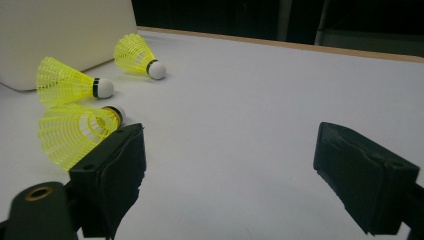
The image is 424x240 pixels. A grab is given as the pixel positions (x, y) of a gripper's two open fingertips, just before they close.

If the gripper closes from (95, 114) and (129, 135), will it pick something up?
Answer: Yes

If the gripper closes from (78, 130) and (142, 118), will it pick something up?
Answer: No

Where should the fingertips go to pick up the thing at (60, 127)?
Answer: [[31, 151], [132, 121]]

